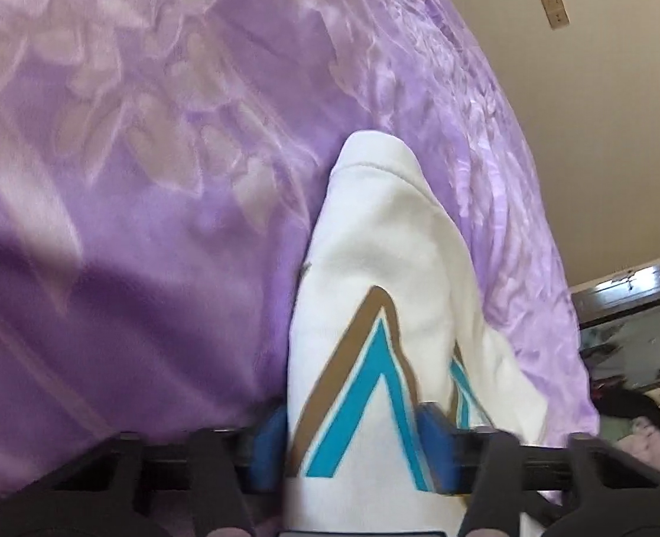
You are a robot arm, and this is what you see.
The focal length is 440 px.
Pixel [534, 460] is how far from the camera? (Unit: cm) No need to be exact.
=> 8
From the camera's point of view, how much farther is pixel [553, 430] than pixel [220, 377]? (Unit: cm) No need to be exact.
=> 26
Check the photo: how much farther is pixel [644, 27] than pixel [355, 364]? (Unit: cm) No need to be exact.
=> 123
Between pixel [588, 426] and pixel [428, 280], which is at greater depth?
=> pixel [588, 426]
